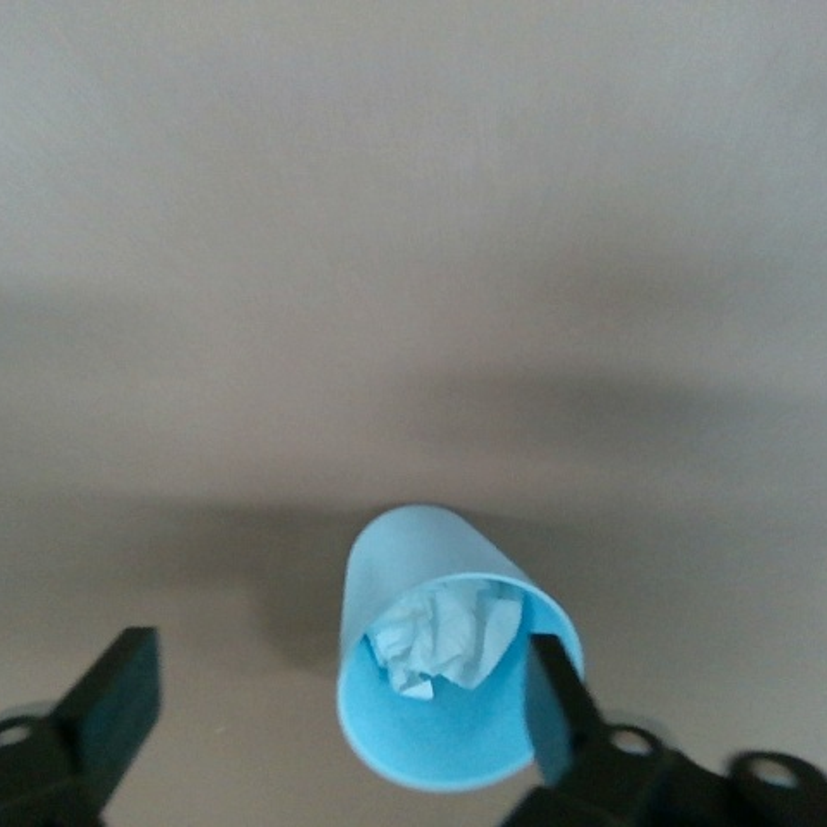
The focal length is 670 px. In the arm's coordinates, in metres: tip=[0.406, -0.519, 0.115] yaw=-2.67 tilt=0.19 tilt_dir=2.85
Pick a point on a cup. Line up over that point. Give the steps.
Cup: at (457, 741)
Going straight down, the gripper lands at: (321, 519)
Gap right in the image ~ 0.037 m
Gap up in the image ~ -0.050 m
Image right, in the arm's axes = (cos(yaw), sin(yaw)) = (cos(-2.67), sin(-2.67)) = (-0.891, -0.454)
Image up, in the arm's axes = (-sin(yaw), cos(yaw)) = (0.454, -0.891)
Move = gap right * image right + gap up * image up = 0.037 * (-0.891, -0.454) + (-0.050) * (0.454, -0.891) = (-0.056, 0.028) m
Goal = tip + move = (0.406, -0.519) + (-0.056, 0.028) = (0.350, -0.491) m
Distance to move = sqrt((-0.056)**2 + 0.028**2) = 0.063 m
Lined up before moving (within 0.02 m)? 0.063 >= 0.02, so no
